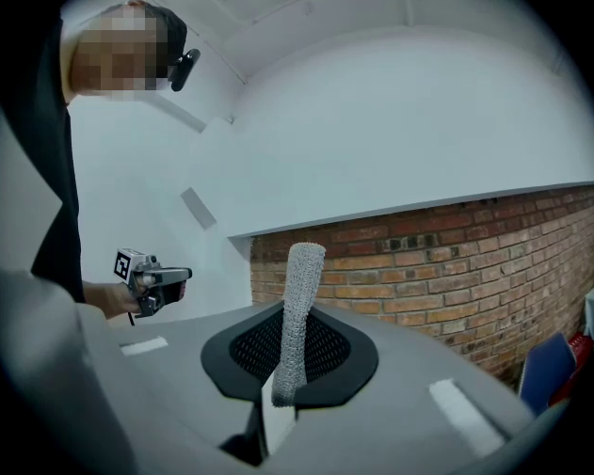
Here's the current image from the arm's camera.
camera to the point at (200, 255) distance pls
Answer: about 676 millimetres
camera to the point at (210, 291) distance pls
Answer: about 609 millimetres
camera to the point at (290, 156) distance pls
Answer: about 574 millimetres
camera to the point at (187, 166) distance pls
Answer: about 644 millimetres
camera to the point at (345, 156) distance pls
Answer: about 458 millimetres
